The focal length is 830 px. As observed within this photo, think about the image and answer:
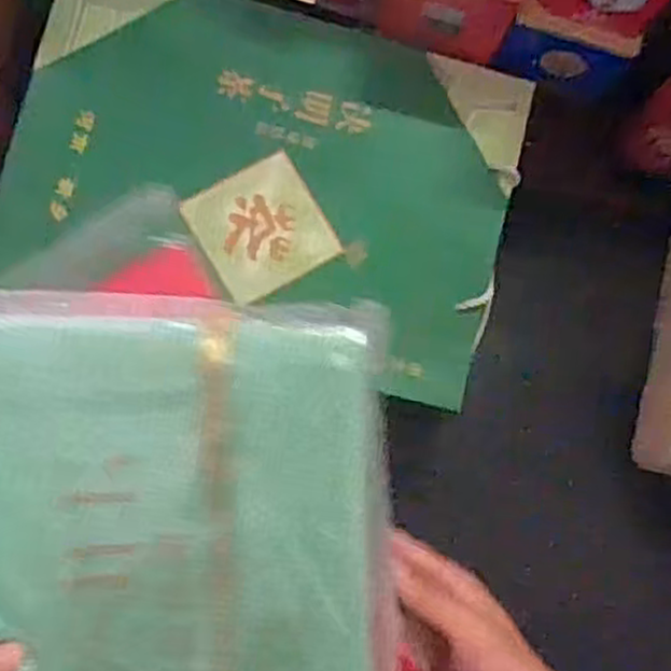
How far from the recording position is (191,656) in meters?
0.395

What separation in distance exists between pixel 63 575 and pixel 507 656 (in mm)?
232

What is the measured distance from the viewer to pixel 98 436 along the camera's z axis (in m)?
0.401

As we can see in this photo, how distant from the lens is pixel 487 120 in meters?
0.660

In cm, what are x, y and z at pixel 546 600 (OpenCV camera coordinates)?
(18.9, 23.8, 71.4)

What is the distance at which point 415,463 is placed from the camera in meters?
0.714

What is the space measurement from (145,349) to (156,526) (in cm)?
8.7

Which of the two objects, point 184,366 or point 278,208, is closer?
point 184,366

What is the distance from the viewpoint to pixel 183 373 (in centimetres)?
40.3

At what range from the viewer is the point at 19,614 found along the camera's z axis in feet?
1.281

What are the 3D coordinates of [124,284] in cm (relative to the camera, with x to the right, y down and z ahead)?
(-10.3, -2.4, 41.4)

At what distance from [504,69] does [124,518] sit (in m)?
0.447

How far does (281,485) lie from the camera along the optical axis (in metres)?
0.388

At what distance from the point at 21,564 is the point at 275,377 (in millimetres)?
151

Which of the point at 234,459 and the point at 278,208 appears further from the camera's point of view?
the point at 278,208

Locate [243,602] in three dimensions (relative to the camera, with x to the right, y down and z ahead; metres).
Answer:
(-0.044, 0.129, 0.392)

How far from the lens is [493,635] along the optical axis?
432 millimetres

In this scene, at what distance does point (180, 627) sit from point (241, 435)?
10.1 centimetres

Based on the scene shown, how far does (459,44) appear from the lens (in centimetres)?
63.2

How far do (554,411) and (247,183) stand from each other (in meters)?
0.326
